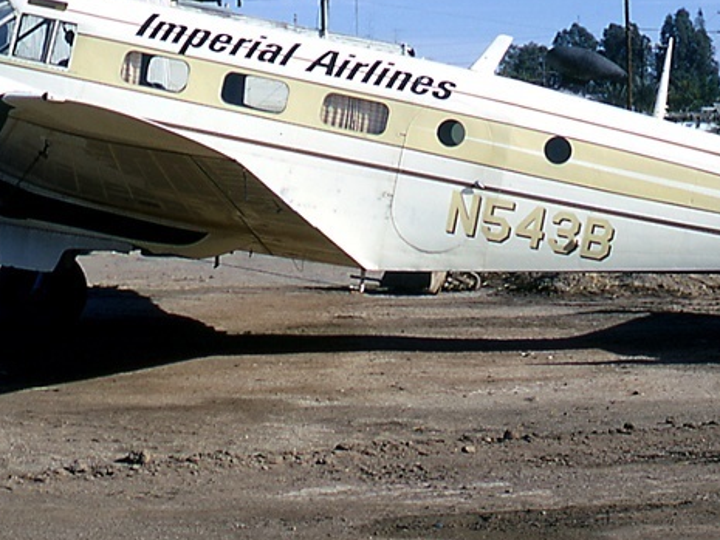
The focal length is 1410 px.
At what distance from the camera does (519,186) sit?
12.6 m

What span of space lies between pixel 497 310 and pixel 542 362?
3.63 m

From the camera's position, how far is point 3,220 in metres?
12.2

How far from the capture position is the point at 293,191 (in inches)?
487

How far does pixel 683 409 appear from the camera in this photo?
10.8 metres

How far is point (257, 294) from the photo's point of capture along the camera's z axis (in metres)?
17.7

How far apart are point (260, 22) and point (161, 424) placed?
3.97 meters

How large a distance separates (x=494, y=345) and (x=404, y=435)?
391 cm

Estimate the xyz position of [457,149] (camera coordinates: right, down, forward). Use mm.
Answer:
(875, -1082, 12564)

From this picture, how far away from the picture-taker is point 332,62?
1248 cm

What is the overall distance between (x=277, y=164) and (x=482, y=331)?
11.6 feet

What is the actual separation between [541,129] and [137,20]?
3.71 meters

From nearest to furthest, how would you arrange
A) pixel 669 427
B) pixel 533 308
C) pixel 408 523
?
pixel 408 523 < pixel 669 427 < pixel 533 308

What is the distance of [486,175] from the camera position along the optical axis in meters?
12.6

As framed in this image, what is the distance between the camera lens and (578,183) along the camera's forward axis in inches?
498

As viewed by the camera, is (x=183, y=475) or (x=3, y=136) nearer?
(x=183, y=475)

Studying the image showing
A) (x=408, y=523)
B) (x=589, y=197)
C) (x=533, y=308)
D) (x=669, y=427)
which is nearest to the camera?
(x=408, y=523)

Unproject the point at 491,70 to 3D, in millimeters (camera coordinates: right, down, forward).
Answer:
(1255, -1904, 13335)

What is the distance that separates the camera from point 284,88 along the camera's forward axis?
12.4m

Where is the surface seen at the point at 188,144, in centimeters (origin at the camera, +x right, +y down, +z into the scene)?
(-127, -93, 1043)

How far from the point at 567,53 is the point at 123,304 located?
701cm

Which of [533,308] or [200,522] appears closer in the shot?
[200,522]

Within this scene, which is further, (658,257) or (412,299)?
(412,299)
